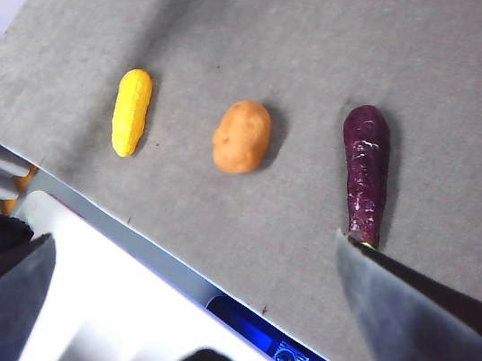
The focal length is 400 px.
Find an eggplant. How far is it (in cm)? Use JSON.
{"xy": [367, 171], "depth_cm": 39.4}
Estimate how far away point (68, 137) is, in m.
0.66
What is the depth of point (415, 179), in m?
0.41
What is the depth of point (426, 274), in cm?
37.5
